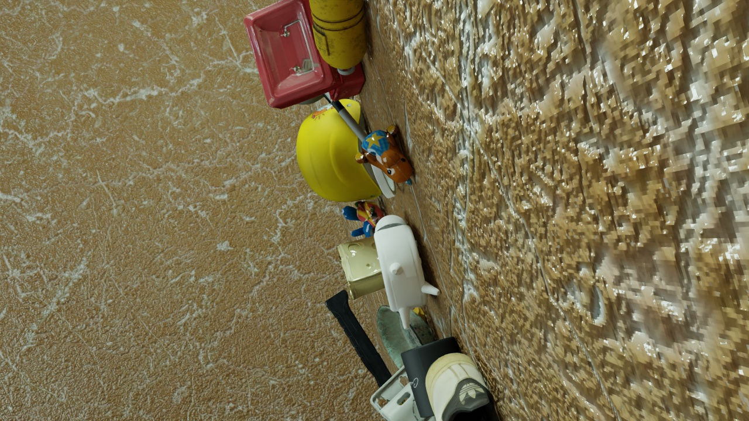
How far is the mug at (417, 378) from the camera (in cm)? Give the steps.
Edges: (411, 348), (432, 415)
Actual span ~ 9.7 cm
Span in pixels = sqrt((432 - 411)**2 + (415 - 348)**2) = 70 px
Focal length ~ 540 px
Depth = focal length * actual span / span in pixels = 540 * 9.7 / 70 = 74.8 cm
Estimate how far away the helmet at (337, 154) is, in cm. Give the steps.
Edges: (325, 105), (348, 202)
Actual span ~ 20.0 cm
Span in pixels = sqrt((348 - 325)**2 + (202 - 105)**2) = 100 px
Depth = focal length * actual span / span in pixels = 540 * 20.0 / 100 = 108.0 cm
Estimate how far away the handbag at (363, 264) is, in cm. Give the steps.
Edges: (354, 240), (367, 294)
Actual span ~ 10.9 cm
Span in pixels = sqrt((367 - 354)**2 + (294 - 240)**2) = 56 px
Depth = focal length * actual span / span in pixels = 540 * 10.9 / 56 = 105.1 cm
